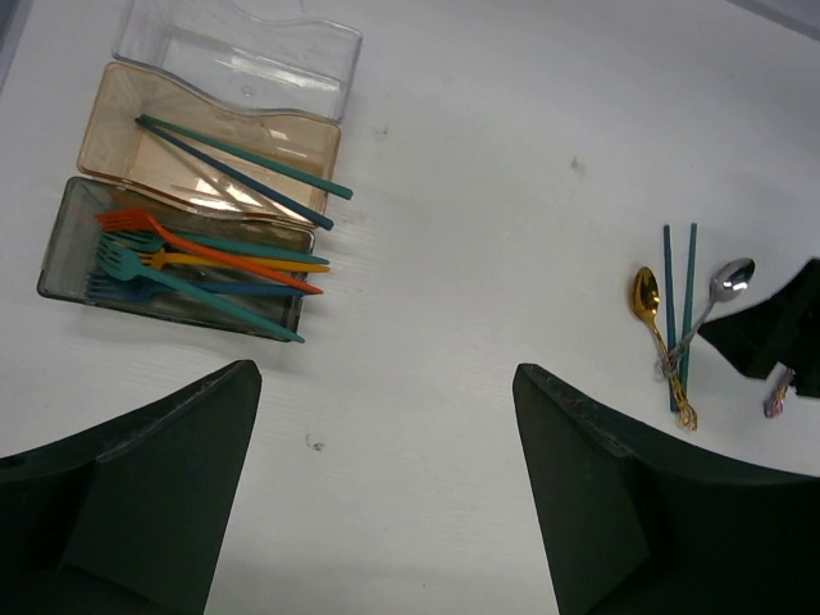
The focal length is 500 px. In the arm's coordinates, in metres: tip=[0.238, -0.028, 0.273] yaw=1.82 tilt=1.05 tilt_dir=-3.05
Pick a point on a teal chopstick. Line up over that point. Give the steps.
Teal chopstick: at (295, 173)
Going straight down, the gripper lands at: (309, 383)
Error right in the image ≈ -0.021 m
Error up in the image ≈ 0.145 m
Image right, in the arm's axes = (cos(yaw), sin(yaw)) = (cos(1.82), sin(1.82)) = (-0.247, 0.969)
Image up, in the arm's axes = (-sin(yaw), cos(yaw)) = (-0.969, -0.247)
Move = error right × image right + error up × image up = -0.021 × (-0.247, 0.969) + 0.145 × (-0.969, -0.247) = (-0.135, -0.056) m
Goal = tip + move = (0.238, -0.028) + (-0.135, -0.056) = (0.103, -0.084) m
Distance to move = √((-0.135)² + (-0.056)²) = 0.146 m
Lined up already (within 0.02 m)? 0.146 ≥ 0.02, so no
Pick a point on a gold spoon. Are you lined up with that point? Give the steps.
Gold spoon: at (645, 300)
Going straight down, the gripper lands at: (309, 383)
Error right in the image ≈ 0.307 m
Error up in the image ≈ 0.081 m
Image right, in the arm's axes = (cos(yaw), sin(yaw)) = (cos(1.82), sin(1.82)) = (-0.247, 0.969)
Image up, in the arm's axes = (-sin(yaw), cos(yaw)) = (-0.969, -0.247)
Move = error right × image right + error up × image up = 0.307 × (-0.247, 0.969) + 0.081 × (-0.969, -0.247) = (-0.154, 0.277) m
Goal = tip + move = (0.238, -0.028) + (-0.154, 0.277) = (0.084, 0.249) m
Distance to move = √((-0.154)² + 0.277²) = 0.317 m
Lined up (within 0.02 m)? 0.317 ≥ 0.02, so no
